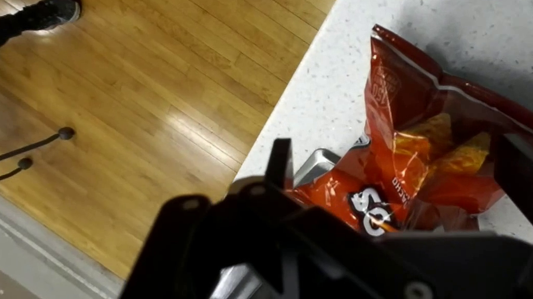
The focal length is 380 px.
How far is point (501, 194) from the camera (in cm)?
20.3
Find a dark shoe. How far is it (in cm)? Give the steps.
Location: (56, 11)
Edges: (22, 26), (80, 0)
Size in pixels = √((80 − 22)² + (26 − 0)²) = 64 px
True size ≈ 20.6 cm
Depth = focal length × true size ÷ size in pixels = 380 × 20.6 ÷ 64 = 122.3 cm
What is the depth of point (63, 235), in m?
2.158
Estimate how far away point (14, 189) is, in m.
2.070
